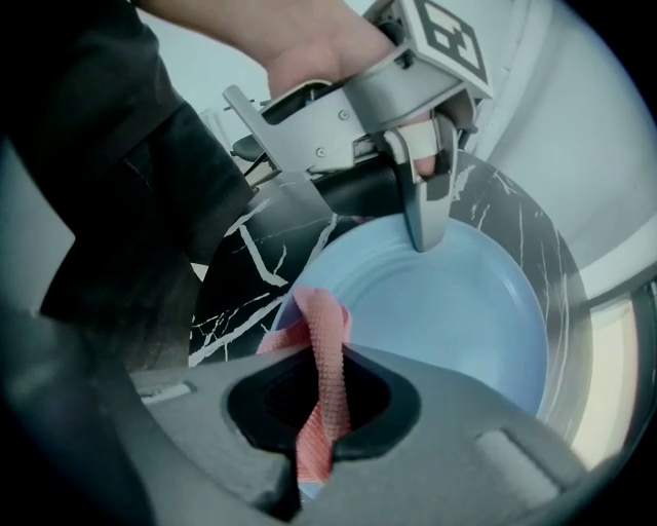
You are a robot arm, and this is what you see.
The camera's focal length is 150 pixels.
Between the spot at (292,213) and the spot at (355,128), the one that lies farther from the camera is the spot at (292,213).
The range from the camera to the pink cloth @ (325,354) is 8 cm.
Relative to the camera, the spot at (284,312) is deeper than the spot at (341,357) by 4 cm.
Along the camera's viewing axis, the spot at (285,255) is 15 cm out.
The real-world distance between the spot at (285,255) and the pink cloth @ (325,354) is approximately 10 cm.
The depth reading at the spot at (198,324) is 12 cm.
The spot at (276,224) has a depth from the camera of 17 cm.
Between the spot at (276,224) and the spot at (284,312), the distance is 10 cm.
